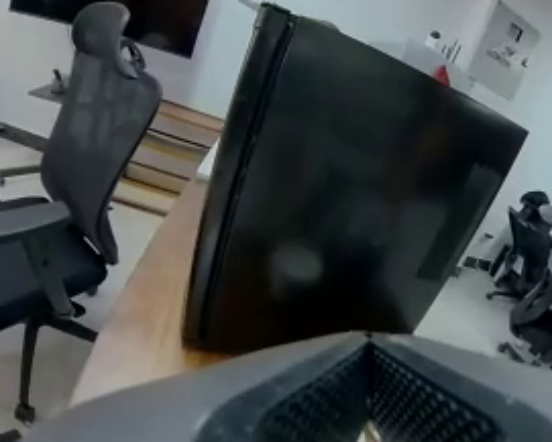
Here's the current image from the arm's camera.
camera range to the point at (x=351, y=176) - 34.0 centimeters
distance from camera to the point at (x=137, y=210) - 194.9 centimeters
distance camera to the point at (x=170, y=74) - 179.3 centimeters
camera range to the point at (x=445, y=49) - 164.1 centimeters
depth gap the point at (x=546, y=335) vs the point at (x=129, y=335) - 61.9 centimeters
